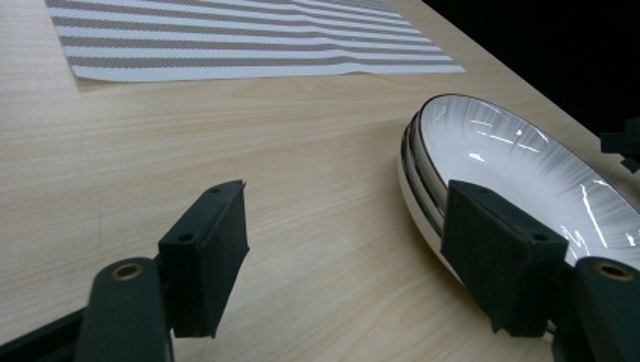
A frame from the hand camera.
Tell me which of point x=402, y=35 and point x=622, y=240 sits nearer to the lens.
Point x=622, y=240.
Find the distance between point x=193, y=39 and the camera. Give it in cm. Roughly is fine.
25cm.
What depth would a depth sensor at the camera report for point x=258, y=305, in cm? Roughly is fine.
14cm.
Depth reading at point x=344, y=70, in cm? Roughly is fine.
31cm.
Point x=206, y=285 or point x=400, y=112, farther from camera?
Point x=400, y=112.
how far point x=622, y=240 from point x=402, y=35
Give it in cm. Roughly is fine.
34cm.
